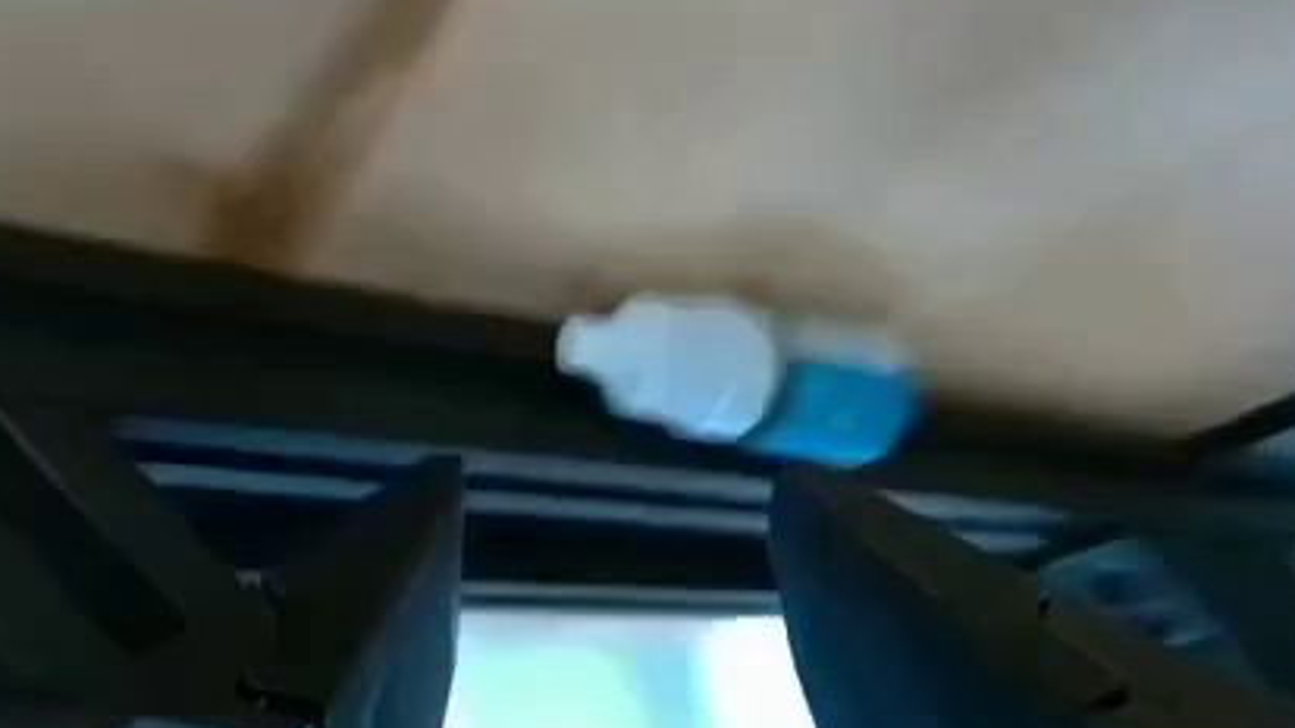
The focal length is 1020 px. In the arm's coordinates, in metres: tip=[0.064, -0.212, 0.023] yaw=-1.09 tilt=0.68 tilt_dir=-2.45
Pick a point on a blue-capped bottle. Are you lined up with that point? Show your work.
Blue-capped bottle: pixel (741, 374)
Where the gripper would land if it went straight down: (577, 255)
Offset right in the image ≈ 0.021 m
Offset up in the image ≈ -0.018 m
Image right, in the arm's axes = (cos(yaw), sin(yaw)) = (cos(-1.09), sin(-1.09)) = (0.462, -0.887)
Image up, in the arm's axes = (-sin(yaw), cos(yaw)) = (0.887, 0.462)
Move = offset right · image right + offset up · image up = 0.021 · (0.462, -0.887) + (-0.018) · (0.887, 0.462) = (-0.006, -0.027) m
Target = tip + move = (0.064, -0.212) + (-0.006, -0.027) = (0.058, -0.239) m
Distance to move = √((-0.006)² + (-0.027)²) = 0.028 m
Lined up (within 0.02 m)? 0.028 ≥ 0.02, so no
